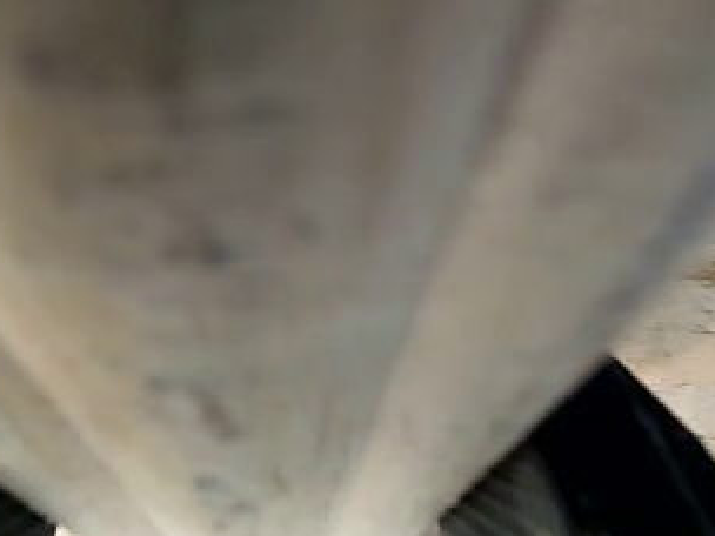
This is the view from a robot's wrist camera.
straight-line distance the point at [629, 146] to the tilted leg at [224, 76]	2.6 cm
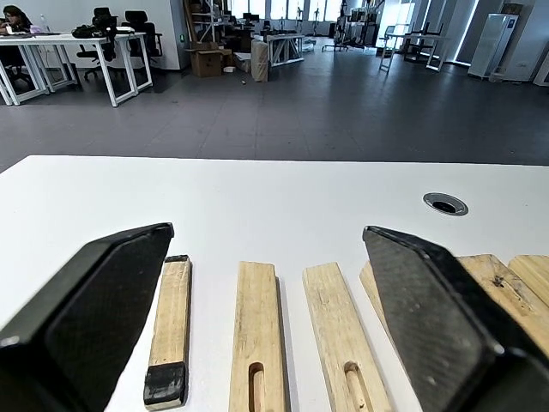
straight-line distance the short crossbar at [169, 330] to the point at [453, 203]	40.2 cm
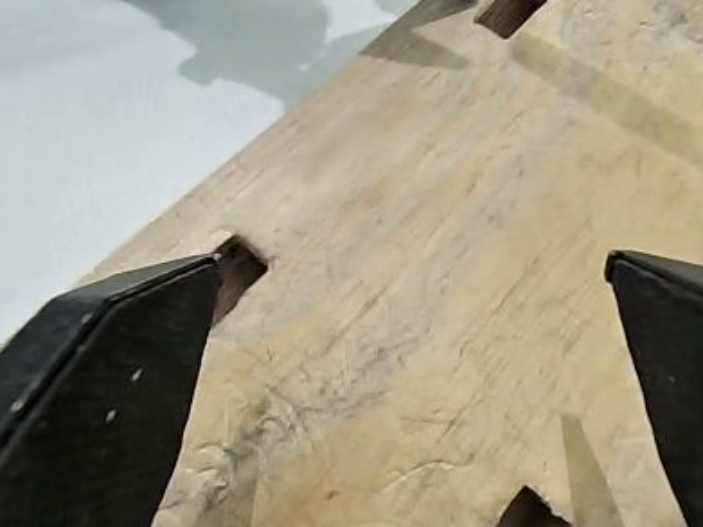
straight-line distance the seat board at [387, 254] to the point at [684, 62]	11.1 cm
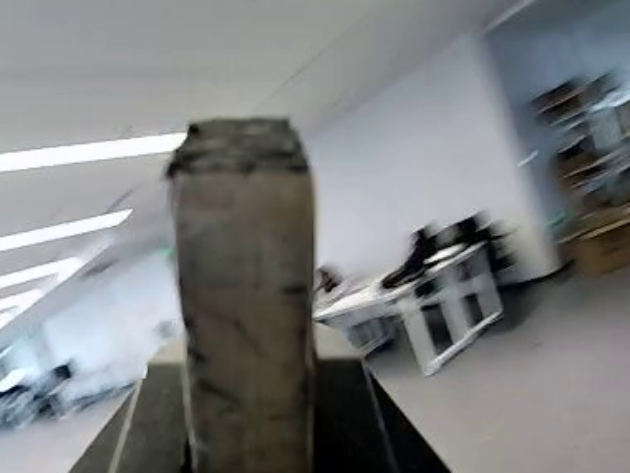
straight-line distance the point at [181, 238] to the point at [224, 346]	1.4 cm
